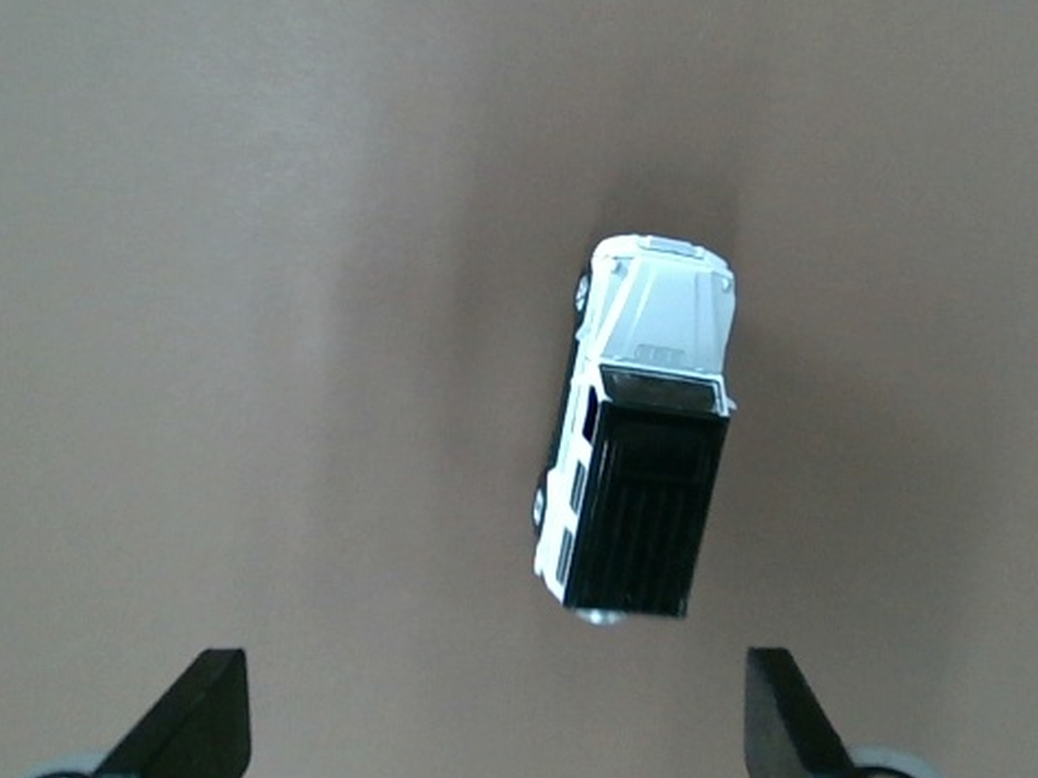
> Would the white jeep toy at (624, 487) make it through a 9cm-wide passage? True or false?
true
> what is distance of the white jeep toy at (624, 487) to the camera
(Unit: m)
0.266m
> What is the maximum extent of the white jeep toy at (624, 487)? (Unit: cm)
13.0cm
